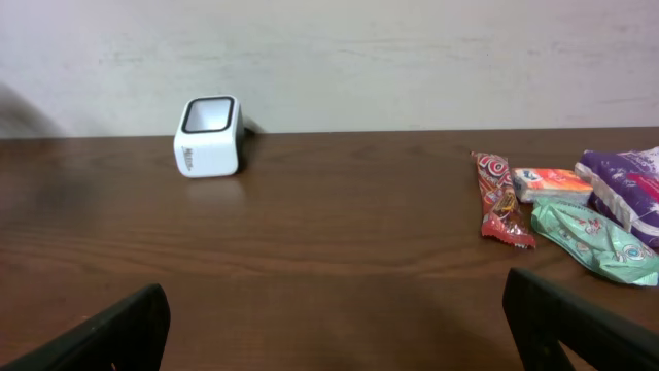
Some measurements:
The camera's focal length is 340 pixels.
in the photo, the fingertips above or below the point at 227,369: above
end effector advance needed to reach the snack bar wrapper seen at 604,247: 17 cm
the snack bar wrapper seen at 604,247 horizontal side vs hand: right
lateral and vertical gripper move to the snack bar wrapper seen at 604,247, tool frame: 25 cm right and 10 cm down
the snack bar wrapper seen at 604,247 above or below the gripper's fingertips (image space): above
